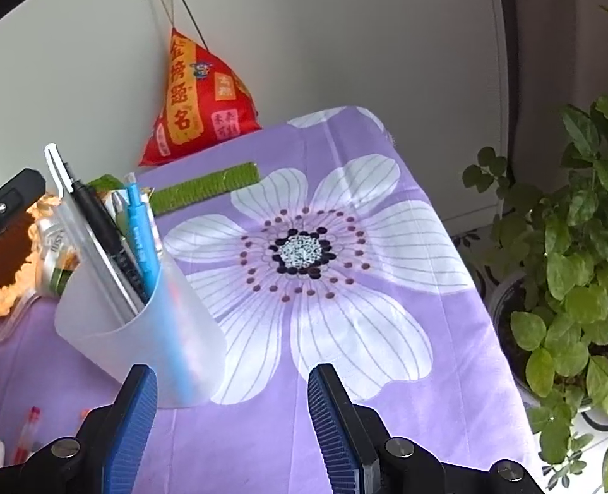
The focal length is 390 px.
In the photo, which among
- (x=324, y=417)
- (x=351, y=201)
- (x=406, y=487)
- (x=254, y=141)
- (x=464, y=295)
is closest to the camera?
(x=406, y=487)

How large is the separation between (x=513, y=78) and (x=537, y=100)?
6.6 cm

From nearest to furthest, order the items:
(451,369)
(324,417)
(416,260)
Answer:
(324,417)
(451,369)
(416,260)

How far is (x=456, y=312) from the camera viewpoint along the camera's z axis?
230 millimetres

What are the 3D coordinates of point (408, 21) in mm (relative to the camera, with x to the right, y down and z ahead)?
(191, -377, 562)

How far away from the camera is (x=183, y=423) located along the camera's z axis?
0.722 feet

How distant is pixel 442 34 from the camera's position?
58.3 cm

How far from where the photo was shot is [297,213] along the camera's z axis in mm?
331

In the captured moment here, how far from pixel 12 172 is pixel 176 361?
2.241 feet

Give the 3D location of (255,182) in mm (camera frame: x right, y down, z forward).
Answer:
(-46, -63, 372)

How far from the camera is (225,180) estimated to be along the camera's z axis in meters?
0.37

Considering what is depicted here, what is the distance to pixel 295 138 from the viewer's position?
41.8 cm

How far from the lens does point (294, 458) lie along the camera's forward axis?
191 millimetres

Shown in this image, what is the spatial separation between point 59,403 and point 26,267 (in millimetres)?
175

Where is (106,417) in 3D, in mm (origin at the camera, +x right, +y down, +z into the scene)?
(-46, 40, 77)

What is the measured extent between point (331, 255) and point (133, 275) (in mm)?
145

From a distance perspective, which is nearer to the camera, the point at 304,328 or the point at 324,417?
the point at 324,417

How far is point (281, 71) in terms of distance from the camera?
23.52 inches

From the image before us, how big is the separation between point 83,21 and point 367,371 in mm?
620

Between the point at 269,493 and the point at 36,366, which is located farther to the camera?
the point at 36,366

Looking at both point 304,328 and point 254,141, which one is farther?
point 254,141

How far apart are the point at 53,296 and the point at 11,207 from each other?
0.685 feet

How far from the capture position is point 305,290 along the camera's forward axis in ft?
0.90
